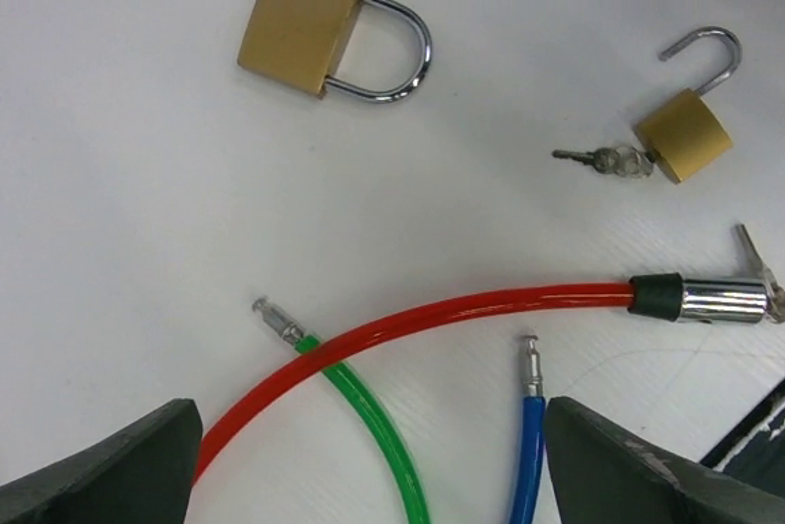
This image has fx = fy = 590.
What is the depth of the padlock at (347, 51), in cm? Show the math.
Real size: about 10.2 cm
Edges: (240, 51), (431, 51)
Size in the image = 431 - 240 = 191 px
Depth = focal length * real size / size in the image = 590 * 10.2 / 191 = 31.5 cm
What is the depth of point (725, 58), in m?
0.30
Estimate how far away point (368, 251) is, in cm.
32.7
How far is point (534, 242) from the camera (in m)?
0.32
